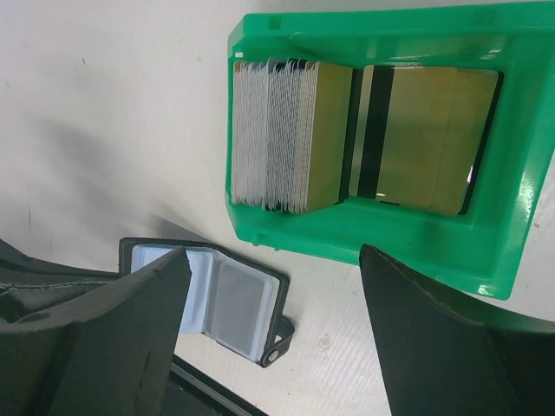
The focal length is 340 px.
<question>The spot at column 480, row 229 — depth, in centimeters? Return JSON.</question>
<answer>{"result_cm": 20.4}</answer>
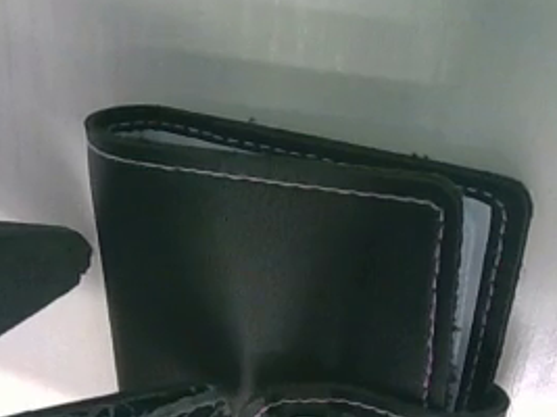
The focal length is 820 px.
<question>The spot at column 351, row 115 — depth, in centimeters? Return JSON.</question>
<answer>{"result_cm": 14.8}</answer>
